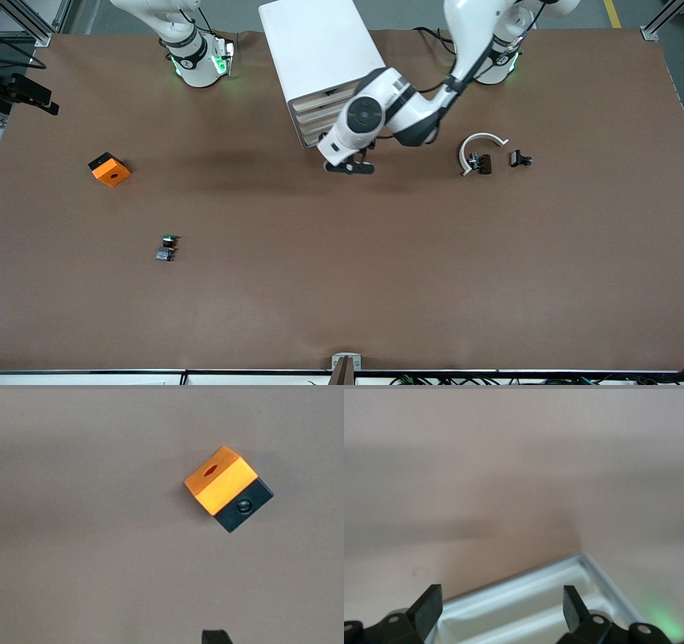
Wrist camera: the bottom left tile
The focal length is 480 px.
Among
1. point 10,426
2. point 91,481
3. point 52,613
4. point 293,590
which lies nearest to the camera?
point 10,426

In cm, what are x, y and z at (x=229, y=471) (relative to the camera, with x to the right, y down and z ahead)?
(6.8, -5.4, 57.4)

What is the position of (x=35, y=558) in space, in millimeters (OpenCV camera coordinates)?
(-187, 60, 651)

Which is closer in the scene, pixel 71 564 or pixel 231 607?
pixel 71 564

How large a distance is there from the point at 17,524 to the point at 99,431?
6.72 inches

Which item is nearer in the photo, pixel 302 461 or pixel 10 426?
pixel 10 426

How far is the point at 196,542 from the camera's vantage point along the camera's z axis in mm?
679

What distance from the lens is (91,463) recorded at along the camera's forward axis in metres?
0.619

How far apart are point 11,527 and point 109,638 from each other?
22.0 cm

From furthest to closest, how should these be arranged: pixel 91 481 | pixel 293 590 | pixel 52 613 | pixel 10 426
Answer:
pixel 293 590 > pixel 52 613 > pixel 91 481 > pixel 10 426

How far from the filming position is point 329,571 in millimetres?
725

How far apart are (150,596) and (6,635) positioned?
0.219 m

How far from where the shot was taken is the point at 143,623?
2.327ft

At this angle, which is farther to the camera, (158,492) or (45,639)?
(45,639)

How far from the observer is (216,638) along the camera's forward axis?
0.483ft

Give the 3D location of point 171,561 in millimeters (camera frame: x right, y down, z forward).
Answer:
(0, 62, 683)

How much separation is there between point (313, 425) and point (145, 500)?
0.243 meters

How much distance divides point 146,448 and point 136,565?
16.8 cm

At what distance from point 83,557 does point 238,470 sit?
0.245 meters

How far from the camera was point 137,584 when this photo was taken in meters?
0.687

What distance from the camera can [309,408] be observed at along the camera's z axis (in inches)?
25.23

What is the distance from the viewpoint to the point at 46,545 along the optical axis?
0.646m

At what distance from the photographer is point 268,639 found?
2.456 ft
